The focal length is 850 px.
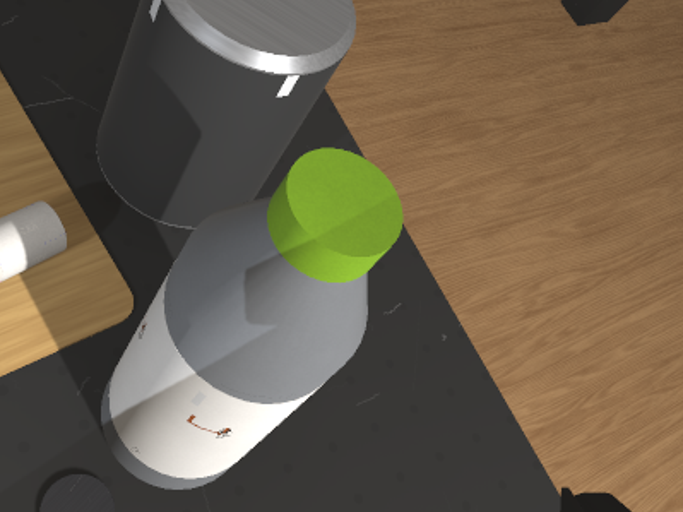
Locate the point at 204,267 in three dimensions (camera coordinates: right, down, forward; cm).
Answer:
(-3.5, 0.3, 21.7)

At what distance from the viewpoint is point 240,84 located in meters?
0.277

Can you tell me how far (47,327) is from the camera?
30.9 cm

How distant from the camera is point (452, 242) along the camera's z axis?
142.6cm

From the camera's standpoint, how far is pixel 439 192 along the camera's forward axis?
1469mm

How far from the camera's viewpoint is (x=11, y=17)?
14.58 inches

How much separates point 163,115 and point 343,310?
123 millimetres

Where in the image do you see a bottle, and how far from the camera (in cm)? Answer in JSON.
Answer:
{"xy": [250, 321], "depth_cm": 21.1}

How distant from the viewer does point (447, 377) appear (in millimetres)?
377

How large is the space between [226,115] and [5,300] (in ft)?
0.351

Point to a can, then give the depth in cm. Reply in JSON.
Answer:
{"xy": [219, 65], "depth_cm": 27.1}

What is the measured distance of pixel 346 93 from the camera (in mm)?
1493

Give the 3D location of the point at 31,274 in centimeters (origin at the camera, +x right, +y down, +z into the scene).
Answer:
(-11.7, 0.7, 31.6)

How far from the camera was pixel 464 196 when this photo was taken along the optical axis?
58.73 inches
